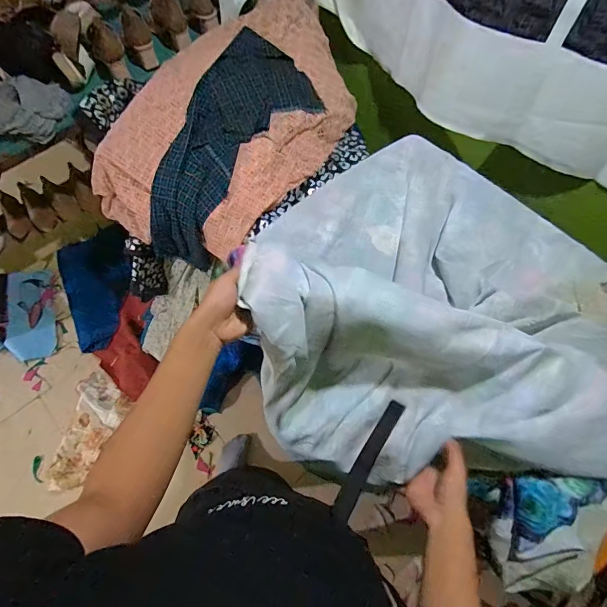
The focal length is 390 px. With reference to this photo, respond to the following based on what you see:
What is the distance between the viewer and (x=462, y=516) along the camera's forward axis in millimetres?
449

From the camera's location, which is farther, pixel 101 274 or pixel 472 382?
pixel 101 274

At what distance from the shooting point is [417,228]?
0.76 metres

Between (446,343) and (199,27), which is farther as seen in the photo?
(199,27)

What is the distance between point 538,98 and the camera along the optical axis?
927 millimetres

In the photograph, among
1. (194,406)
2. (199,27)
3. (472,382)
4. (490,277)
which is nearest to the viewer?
(194,406)

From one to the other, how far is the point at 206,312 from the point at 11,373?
4.497 ft

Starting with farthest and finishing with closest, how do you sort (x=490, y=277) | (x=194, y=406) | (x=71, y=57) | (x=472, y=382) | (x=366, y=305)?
(x=71, y=57), (x=490, y=277), (x=472, y=382), (x=366, y=305), (x=194, y=406)

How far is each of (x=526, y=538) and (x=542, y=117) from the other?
2.973 ft

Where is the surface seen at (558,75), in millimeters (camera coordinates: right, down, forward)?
(540, -481, 871)

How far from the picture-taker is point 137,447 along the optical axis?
0.37 meters

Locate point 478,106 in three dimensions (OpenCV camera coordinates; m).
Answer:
(0.429, -0.480, 0.995)

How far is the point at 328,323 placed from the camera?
1.581ft

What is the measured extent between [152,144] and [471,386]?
87.7 cm

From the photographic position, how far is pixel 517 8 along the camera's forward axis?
2.687ft

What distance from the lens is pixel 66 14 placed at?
1028 mm

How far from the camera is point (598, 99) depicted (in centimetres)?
86.4

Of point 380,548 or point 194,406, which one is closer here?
point 194,406

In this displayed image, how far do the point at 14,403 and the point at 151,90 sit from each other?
1.16m

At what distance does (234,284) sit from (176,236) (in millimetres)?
618

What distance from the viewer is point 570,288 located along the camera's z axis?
71.4 centimetres

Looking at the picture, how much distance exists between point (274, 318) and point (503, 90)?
2.856ft

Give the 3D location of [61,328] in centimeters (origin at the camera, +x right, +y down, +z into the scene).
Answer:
(-93.5, 9.9, 144.8)
